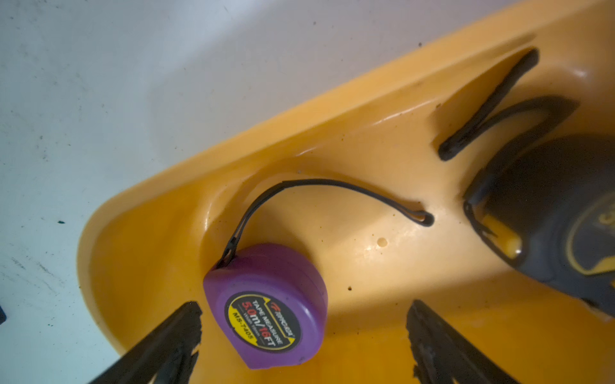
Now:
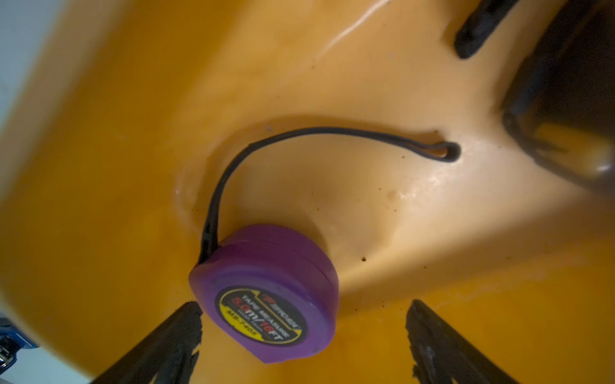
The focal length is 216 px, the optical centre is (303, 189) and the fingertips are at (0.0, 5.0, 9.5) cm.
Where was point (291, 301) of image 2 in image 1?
[294, 312]
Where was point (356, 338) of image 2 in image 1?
[330, 359]
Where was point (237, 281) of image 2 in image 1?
[252, 287]
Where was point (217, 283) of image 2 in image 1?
[234, 287]
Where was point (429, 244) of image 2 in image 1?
[402, 285]
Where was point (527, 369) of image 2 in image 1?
out of view
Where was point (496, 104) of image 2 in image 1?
[460, 194]
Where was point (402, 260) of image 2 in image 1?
[380, 294]
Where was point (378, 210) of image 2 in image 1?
[369, 250]
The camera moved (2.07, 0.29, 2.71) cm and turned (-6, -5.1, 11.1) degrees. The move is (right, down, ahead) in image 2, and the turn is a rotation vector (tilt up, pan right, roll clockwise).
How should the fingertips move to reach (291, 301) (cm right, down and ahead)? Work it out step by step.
Match in image 1: (294, 312)
Lens distortion: small
With the camera's turn undone = (294, 312) rotated by (6, 5.1, -11.1) degrees = (334, 282)
Shift in x = 334 - 291 = 43 px
Pixels from centre = 334 - 303 = 31 px
Depth = (focal length · move right - pixels from centre · move ahead) / shift = (216 · 2.07 - 31 · 2.71) / 43 = (447.12 - 84.01) / 43 = 363.11 / 43 = 8.4 cm
Right of the camera ≈ -0.5 cm
Down from the camera ≈ 4.1 cm
From the fingertips = (right, down, depth) - fingertips = (-0.5, 4.1, 8.4) - (0.0, 5.0, 9.5) = (-0.5, -0.9, -1.1) cm
Would the fingertips close on that exact spot? maybe
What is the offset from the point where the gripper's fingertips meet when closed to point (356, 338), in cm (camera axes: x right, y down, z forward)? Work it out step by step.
Match in image 1: (330, 359)
Lens distortion: small, but non-square pixels can throw off triangulation
Estimated depth ≈ 13.7 cm
Right of the camera ≈ 3.4 cm
Down from the camera ≈ 8.9 cm
From the fingertips = (right, down, depth) - fingertips = (3.4, 8.9, 13.7) - (0.0, 5.0, 9.5) = (3.4, 3.9, 4.2) cm
Would the fingertips close on that exact spot? no
